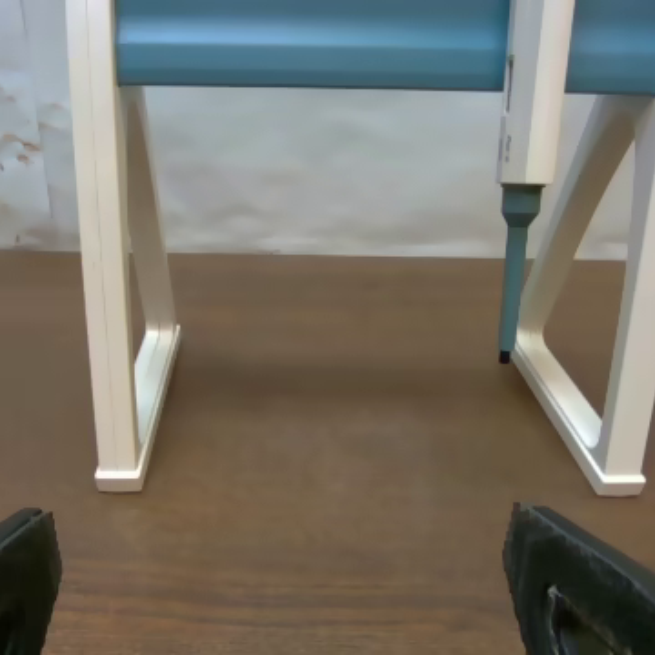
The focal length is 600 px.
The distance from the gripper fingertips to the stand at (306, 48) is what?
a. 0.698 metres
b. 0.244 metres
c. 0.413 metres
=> b
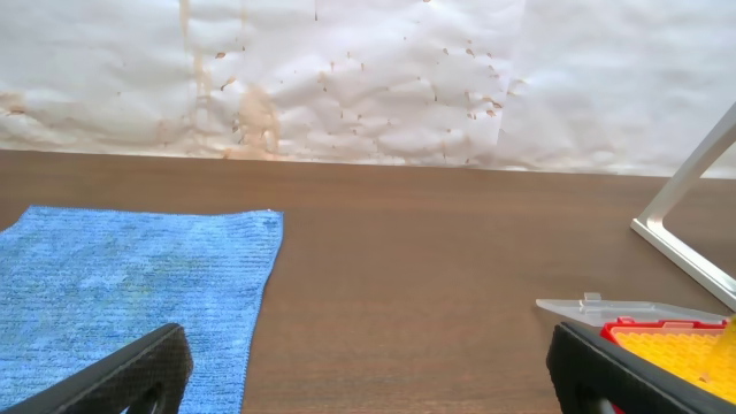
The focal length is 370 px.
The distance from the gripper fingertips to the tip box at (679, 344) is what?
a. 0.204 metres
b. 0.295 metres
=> b
